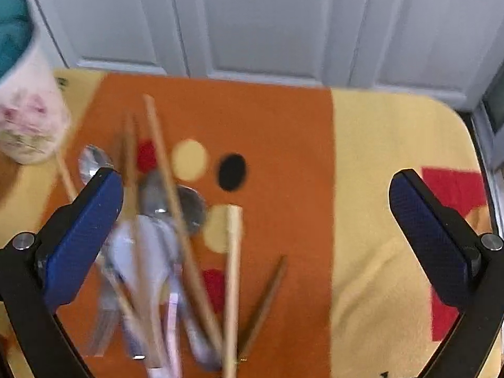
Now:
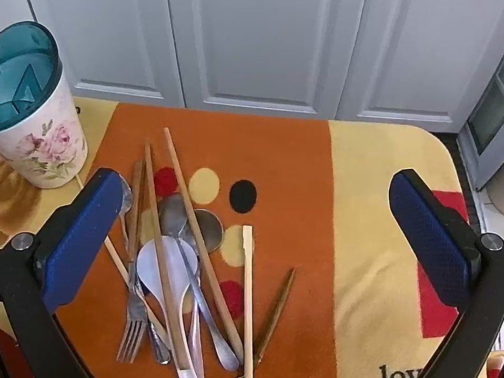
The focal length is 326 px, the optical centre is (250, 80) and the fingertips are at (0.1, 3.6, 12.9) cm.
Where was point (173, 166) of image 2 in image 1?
[154, 136]
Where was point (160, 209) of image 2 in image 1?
[139, 186]
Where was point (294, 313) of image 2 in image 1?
[284, 310]
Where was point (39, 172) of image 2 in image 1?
[15, 146]
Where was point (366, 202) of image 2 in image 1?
[370, 182]
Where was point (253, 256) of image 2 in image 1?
[241, 241]
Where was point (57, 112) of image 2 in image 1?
[31, 81]
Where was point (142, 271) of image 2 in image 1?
[117, 255]
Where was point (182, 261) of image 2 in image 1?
[161, 244]
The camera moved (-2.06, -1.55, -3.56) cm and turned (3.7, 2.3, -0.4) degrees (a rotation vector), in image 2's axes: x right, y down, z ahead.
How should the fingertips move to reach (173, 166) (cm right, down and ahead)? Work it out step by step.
Same point in image 1: (154, 136)
Lens distortion: small
Without the rotation = (154, 136) rotated by (-3.7, -2.3, 0.4) degrees = (138, 158)
Shift in x = 138 - 173 = -35 px
Pixels from centre = 138 - 250 = -112 px
Depth = (focal length × move right - pixels from centre × move ahead) / shift = (326 × (-2.06) - (-112) × (-3.56)) / (-35) = (-671.56 - 398.72) / (-35) = -1070.28 / (-35) = 30.6 cm
Right of the camera ≈ -7.5 cm
Down from the camera ≈ 8.4 cm
From the fingertips = (right, down, depth) - fingertips = (-7.5, 8.4, 30.6) - (0.1, 3.6, 12.9) = (-7.6, 4.8, 17.7) cm
Between the fingers? no
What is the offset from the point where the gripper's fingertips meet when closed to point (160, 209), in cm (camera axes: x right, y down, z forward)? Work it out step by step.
Same point in image 1: (139, 186)
Lens distortion: large, but it has little effect on this depth
Without the rotation = (139, 186) rotated by (-3.7, -2.3, 0.4) degrees = (120, 211)
Shift in x = 120 - 160 = -40 px
Pixels from centre = 120 - 250 = -130 px
Depth = (focal length × move right - pixels from centre × move ahead) / shift = (326 × (-2.06) - (-130) × (-3.56)) / (-40) = (-671.56 - 462.8) / (-40) = -1134.36 / (-40) = 28.4 cm
Right of the camera ≈ -8.6 cm
Down from the camera ≈ 12.3 cm
From the fingertips = (right, down, depth) - fingertips = (-8.6, 12.3, 28.4) - (0.1, 3.6, 12.9) = (-8.7, 8.7, 15.5) cm
Between the fingers? no
